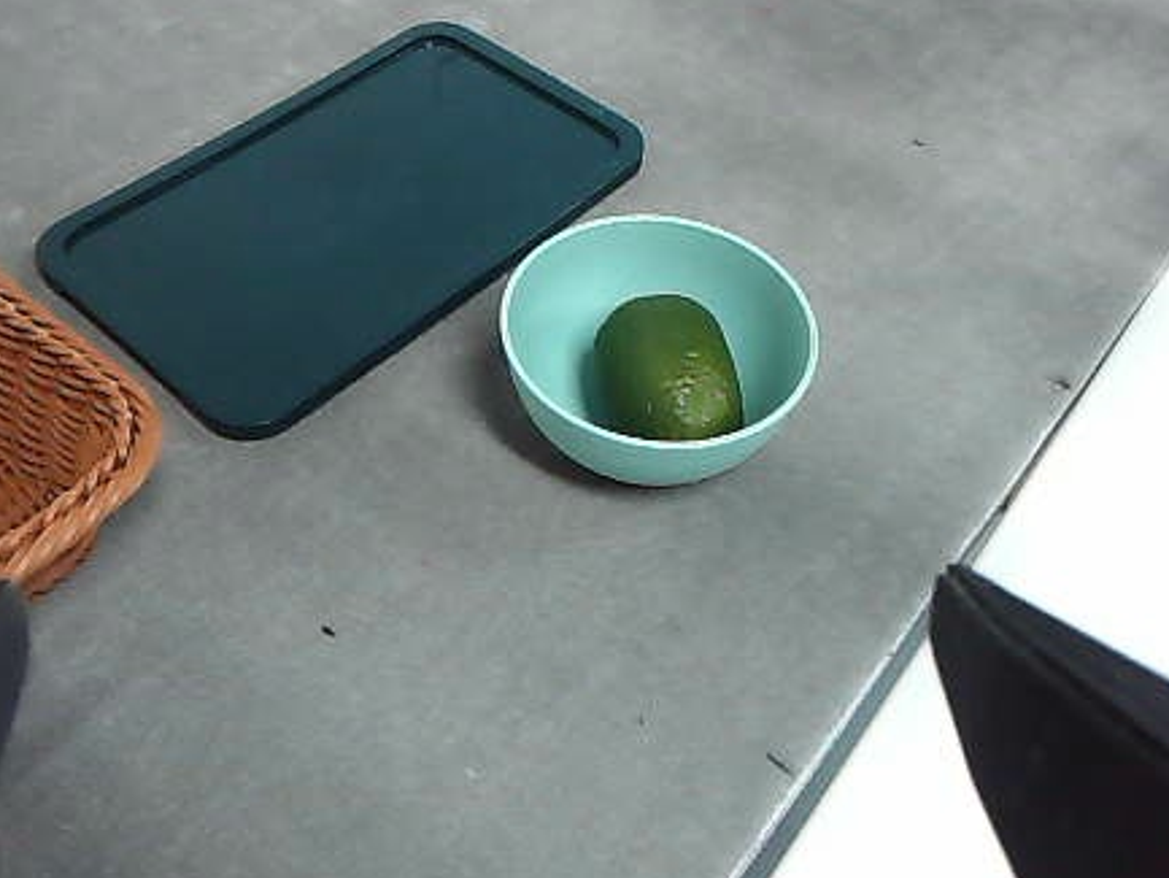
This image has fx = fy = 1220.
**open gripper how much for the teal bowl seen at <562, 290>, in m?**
Around 0.12 meters

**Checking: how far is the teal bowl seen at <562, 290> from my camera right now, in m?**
Around 0.50 meters

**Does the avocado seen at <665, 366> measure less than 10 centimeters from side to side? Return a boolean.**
True

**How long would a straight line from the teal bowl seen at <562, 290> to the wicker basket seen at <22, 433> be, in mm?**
Around 217 millimeters

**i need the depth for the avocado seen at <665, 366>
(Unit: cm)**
Around 46 centimeters

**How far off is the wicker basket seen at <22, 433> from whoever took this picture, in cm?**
Around 46 centimeters

